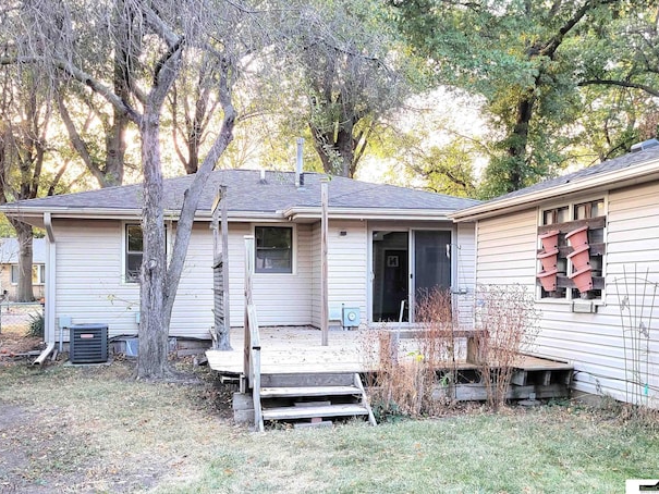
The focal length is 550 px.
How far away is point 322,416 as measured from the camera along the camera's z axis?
5.42 metres

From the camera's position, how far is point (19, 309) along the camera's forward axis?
21427 mm

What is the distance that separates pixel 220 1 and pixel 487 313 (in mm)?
4273

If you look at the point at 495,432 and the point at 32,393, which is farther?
the point at 32,393

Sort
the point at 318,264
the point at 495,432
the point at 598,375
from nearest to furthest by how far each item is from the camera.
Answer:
the point at 495,432, the point at 598,375, the point at 318,264

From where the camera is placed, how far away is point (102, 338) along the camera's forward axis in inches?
353

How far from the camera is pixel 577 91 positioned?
17.3 metres

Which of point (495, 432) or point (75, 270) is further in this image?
point (75, 270)

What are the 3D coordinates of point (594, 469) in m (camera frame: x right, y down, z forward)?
(1.94, 1.63, 4.04)

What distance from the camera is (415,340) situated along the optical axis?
633 cm

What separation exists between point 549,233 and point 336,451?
13.0 feet

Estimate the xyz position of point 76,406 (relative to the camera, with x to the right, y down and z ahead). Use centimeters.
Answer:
(-279, 176, 614)

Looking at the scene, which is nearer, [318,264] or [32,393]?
[32,393]

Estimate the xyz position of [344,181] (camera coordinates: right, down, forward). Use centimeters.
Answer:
(35, -153, 1283)

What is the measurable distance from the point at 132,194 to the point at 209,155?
353 cm

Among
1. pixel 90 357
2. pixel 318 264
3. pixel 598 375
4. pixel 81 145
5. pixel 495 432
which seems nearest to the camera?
pixel 495 432

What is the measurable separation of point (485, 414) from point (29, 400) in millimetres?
5142

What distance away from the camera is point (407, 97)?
26.1ft

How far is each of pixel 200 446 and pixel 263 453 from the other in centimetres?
61

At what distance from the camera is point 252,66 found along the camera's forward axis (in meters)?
5.96

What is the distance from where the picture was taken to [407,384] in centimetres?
571

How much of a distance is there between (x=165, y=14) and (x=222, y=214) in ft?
10.4

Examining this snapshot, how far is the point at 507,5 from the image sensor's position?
48.4ft
